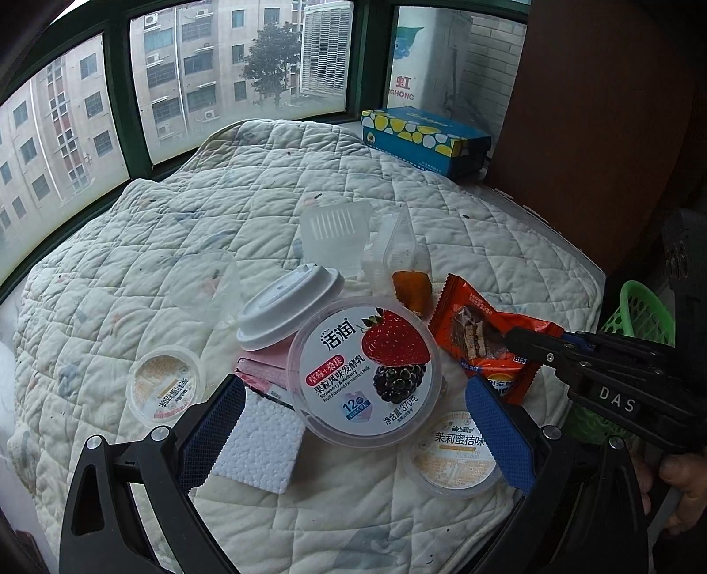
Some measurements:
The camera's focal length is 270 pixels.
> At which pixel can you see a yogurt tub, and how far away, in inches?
(364,368), 6 in
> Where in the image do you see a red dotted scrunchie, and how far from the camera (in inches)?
No red dotted scrunchie in this image.
